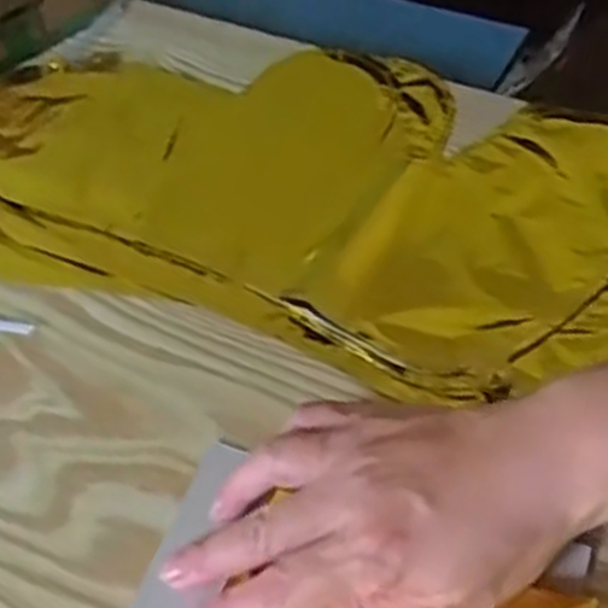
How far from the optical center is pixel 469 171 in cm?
51.8

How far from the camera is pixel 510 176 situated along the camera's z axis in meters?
0.51

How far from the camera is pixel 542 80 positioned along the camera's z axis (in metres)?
0.94

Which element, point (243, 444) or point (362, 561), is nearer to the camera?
point (362, 561)

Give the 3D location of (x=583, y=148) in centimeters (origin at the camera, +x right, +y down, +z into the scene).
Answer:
(15.8, -8.8, 52.3)

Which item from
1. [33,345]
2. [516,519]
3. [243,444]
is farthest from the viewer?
[33,345]

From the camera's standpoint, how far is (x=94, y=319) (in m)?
0.49

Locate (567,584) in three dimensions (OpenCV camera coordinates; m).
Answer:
(0.101, 0.106, 0.371)

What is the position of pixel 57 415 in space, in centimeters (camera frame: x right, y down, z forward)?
(-11.4, 5.1, 45.1)

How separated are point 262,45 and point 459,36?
0.15 m

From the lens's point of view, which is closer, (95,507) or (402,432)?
(402,432)

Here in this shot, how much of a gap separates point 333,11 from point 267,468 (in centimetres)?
43.7

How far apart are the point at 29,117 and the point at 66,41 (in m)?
0.10

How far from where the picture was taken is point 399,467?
35.2 centimetres

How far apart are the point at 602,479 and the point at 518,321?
122mm

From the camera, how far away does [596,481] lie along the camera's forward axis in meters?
0.34

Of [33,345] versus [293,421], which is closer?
[293,421]

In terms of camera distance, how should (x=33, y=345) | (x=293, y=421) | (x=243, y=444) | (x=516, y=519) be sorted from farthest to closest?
(x=33, y=345) > (x=243, y=444) > (x=293, y=421) > (x=516, y=519)

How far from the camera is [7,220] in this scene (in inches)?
21.20

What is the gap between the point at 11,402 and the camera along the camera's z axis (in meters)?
0.46

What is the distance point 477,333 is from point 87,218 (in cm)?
22.5

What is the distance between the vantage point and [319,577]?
0.34 m

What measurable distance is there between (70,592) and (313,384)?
13.4cm
